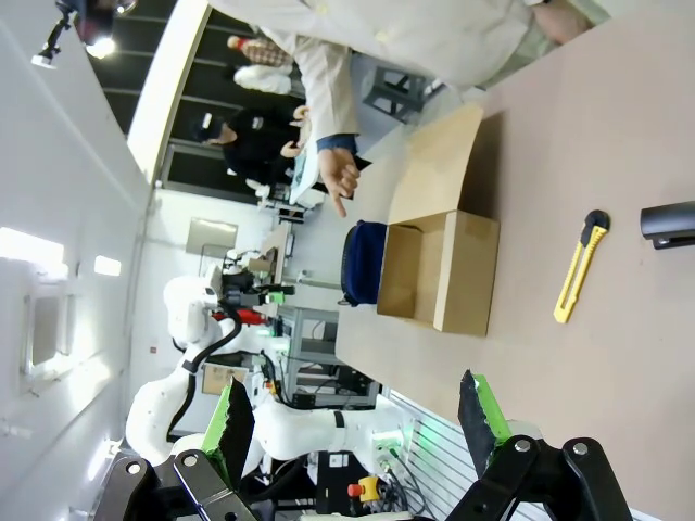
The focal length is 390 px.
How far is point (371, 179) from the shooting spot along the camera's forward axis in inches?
44.95

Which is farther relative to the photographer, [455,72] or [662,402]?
[455,72]

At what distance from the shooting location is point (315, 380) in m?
2.919

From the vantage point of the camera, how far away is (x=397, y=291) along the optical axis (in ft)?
2.652

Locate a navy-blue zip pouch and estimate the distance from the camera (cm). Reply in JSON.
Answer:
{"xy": [363, 261], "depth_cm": 97.5}

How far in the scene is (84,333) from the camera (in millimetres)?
3330

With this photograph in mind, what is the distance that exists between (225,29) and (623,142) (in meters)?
8.308

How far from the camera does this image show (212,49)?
6.576 meters

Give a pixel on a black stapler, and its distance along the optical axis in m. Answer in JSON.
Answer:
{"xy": [669, 224], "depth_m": 0.274}

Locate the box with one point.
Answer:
(439, 265)

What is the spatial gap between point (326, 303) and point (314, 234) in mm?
1785

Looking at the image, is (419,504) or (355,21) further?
(419,504)

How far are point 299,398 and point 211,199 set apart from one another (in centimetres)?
466.9

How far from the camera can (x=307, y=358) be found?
7.953 ft

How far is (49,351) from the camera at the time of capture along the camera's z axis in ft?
8.016

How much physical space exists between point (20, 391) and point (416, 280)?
2.678 metres

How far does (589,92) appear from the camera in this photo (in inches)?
16.70

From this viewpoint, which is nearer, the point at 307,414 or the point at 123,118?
the point at 307,414

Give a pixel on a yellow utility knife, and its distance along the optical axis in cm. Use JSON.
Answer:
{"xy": [576, 269], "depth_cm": 44.0}

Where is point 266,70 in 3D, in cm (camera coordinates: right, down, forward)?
(-129.1, -321.8, 573.9)

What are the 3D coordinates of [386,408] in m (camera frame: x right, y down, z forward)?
(0.110, 0.390, 1.071)
